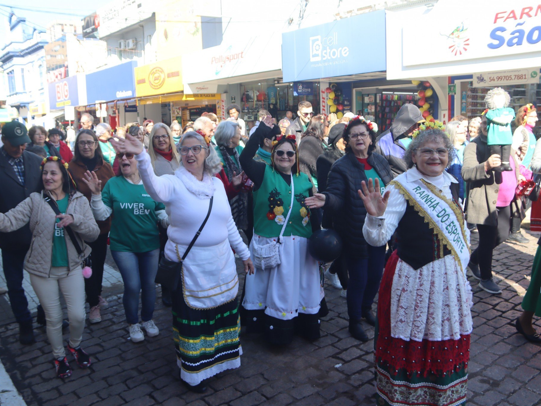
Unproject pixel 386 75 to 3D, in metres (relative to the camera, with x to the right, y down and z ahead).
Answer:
(2.85, -3.14, 11.37)

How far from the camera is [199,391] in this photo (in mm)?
3429

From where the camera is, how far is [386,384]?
117 inches

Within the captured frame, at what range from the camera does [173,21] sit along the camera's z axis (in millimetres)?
20068

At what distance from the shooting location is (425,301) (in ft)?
9.29

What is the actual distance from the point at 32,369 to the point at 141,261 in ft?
4.15

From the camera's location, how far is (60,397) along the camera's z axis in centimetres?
341

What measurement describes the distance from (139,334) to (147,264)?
25.9 inches

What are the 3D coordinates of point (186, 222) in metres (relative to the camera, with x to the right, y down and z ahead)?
(-0.61, 0.14, 3.31)

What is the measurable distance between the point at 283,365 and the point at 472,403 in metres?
1.43

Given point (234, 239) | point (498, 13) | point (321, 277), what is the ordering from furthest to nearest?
1. point (498, 13)
2. point (321, 277)
3. point (234, 239)

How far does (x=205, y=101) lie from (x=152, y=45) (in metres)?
6.26

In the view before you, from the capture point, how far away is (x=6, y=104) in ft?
166

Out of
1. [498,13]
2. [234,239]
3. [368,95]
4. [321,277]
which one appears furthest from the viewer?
[368,95]

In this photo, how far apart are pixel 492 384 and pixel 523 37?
7.26m

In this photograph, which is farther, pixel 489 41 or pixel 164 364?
pixel 489 41

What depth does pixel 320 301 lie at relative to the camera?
438 centimetres

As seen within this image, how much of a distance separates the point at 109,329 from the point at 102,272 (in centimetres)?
63

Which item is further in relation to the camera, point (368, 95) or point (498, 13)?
point (368, 95)

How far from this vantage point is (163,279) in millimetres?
3358

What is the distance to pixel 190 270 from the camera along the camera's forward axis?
3345mm

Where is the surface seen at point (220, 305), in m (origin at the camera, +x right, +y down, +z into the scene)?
(-0.38, 0.78, 3.50)

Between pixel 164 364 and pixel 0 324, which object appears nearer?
pixel 164 364
